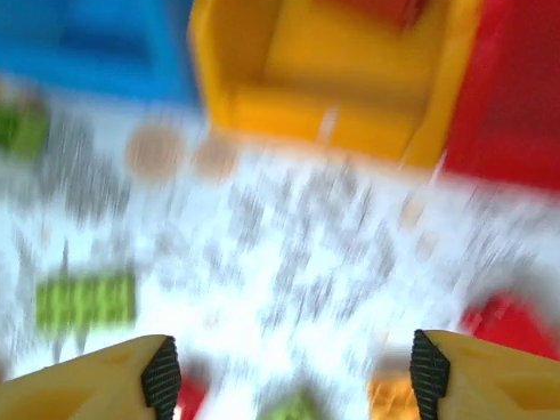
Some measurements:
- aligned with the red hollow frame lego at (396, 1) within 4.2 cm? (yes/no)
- no
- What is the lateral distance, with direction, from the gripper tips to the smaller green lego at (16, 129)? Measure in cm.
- left 17.3 cm
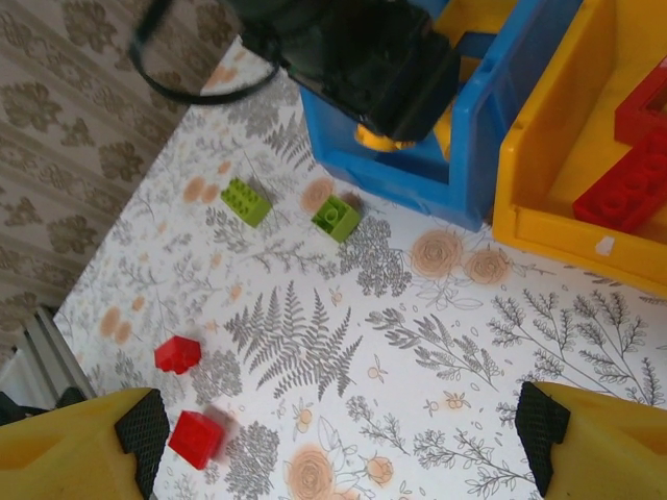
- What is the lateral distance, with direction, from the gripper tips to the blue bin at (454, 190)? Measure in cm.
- right 7.4 cm
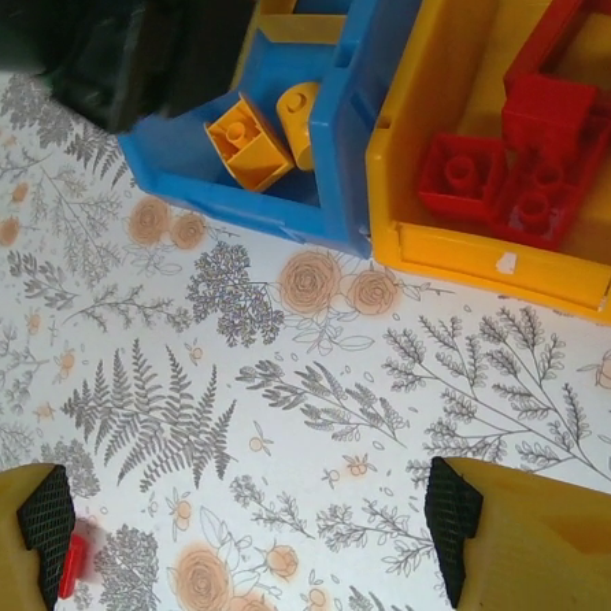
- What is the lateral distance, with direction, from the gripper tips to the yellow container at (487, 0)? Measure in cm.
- right 13.4 cm
